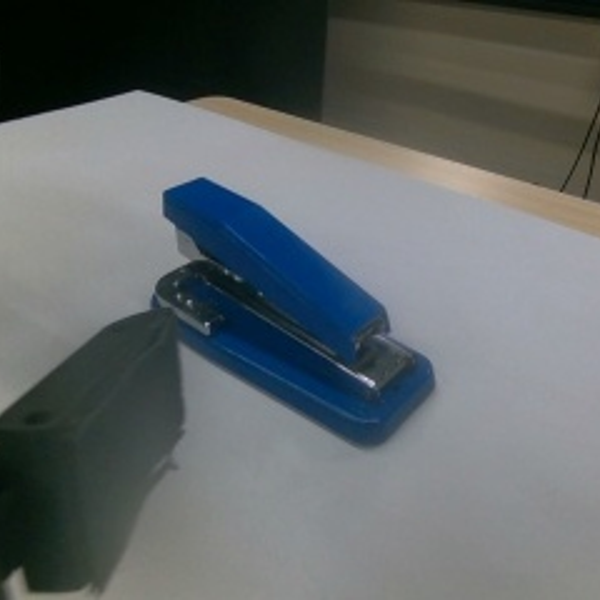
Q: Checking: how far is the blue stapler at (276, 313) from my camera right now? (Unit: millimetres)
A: 222 millimetres
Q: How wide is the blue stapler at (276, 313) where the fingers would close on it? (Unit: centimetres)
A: 5.9 centimetres
